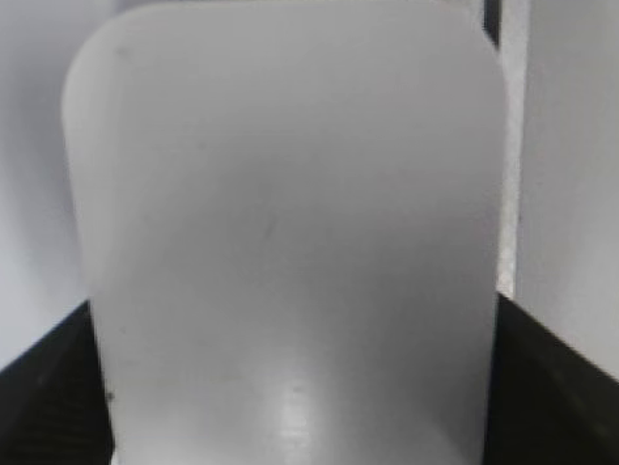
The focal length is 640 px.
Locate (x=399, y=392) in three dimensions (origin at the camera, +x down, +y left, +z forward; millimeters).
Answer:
(25, -14, 102)

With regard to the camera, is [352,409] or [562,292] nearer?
[352,409]

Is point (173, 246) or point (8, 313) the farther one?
point (8, 313)

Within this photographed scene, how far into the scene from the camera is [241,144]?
0.288 feet

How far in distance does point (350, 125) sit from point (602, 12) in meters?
0.064

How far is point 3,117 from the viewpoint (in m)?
0.126

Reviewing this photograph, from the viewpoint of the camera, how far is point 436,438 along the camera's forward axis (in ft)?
0.345

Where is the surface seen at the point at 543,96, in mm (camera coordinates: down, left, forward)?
(-27, -46, 126)

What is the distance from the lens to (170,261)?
9.3cm

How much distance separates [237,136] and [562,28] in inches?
2.78

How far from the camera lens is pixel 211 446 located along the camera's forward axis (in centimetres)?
10.5

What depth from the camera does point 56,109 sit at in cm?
12.5

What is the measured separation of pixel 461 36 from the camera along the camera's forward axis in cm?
8.4

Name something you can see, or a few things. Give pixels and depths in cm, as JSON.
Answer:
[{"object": "eraser", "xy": [282, 208], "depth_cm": 9.1}]

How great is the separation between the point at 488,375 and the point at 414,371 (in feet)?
0.039

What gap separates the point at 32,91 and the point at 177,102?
2.12 inches

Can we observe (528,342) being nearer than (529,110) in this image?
Yes

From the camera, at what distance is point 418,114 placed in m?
0.087
